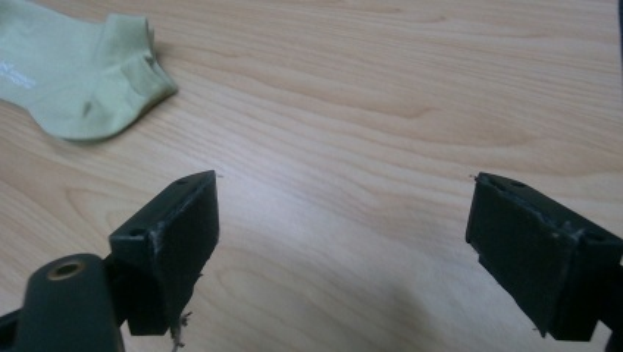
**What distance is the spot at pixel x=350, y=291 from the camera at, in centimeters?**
12.5

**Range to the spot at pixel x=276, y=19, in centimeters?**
24.5

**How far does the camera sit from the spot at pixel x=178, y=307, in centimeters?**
7.2

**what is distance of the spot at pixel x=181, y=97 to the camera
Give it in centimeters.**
19.9

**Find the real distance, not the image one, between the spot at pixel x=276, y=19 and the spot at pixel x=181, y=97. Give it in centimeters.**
10.1

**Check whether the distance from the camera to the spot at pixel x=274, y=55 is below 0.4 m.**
Yes

